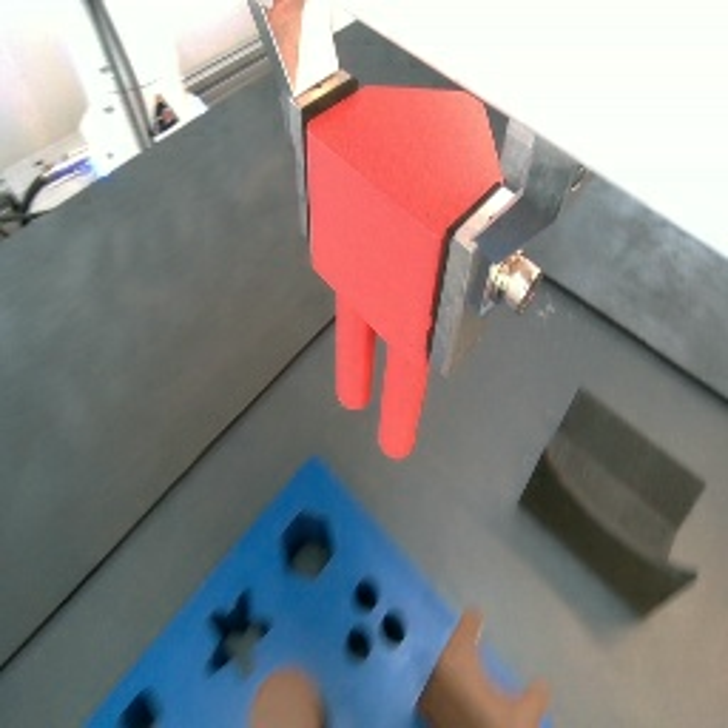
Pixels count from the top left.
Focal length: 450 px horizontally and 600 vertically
Estimate, in the real 3D scene, the distance from the spot at pixel (197,75) to the spot at pixel (285,601).
A. 142.1 cm B. 78.8 cm
B
Estimate, in the real 3D scene, the distance from the spot at pixel (41,126) to the spot at pixel (83,109).
A. 23.6 cm B. 13.4 cm C. 41.6 cm D. 7.6 cm
D
Estimate, in the real 3D scene, the distance from the spot at pixel (524,561) to the spot at pixel (558,604).
A. 3.6 cm B. 1.8 cm
A
How far back from the lens is the spot at pixel (524,561)?
A. 74.8 cm B. 141.1 cm C. 39.6 cm
C
what is distance of the spot at pixel (274,285) to the camera
A. 22.4 cm B. 48.2 cm
B
Which one is more in the foreground, the spot at pixel (197,75) or the spot at pixel (285,601)?
A. the spot at pixel (285,601) B. the spot at pixel (197,75)
A
